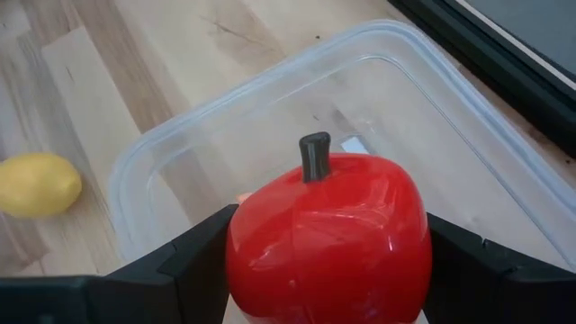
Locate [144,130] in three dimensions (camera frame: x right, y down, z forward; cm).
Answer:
(-11.1, -2.6, 22.5)

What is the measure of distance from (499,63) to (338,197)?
195 millimetres

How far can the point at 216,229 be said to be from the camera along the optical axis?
0.082 metres

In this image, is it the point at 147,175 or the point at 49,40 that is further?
the point at 49,40

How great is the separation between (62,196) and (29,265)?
6.0 cm

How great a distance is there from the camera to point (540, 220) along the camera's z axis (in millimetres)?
124

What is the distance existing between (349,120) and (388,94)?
3.5 centimetres

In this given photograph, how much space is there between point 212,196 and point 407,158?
0.134m

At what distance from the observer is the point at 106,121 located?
0.231 metres

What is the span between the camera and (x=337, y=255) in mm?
62

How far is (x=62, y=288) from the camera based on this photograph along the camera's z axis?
0.035m

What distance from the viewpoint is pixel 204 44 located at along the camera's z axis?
0.248 m

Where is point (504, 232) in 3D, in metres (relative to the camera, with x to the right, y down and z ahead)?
(0.129, 0.041, 0.174)

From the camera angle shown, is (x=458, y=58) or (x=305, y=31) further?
(x=305, y=31)

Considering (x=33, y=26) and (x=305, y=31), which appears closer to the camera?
(x=305, y=31)

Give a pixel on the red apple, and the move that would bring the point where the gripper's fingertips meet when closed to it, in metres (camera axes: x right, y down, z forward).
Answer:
(328, 238), offset (-0.002, -0.003, -0.046)

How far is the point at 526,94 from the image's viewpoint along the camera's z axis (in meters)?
0.189

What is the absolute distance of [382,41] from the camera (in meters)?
0.154
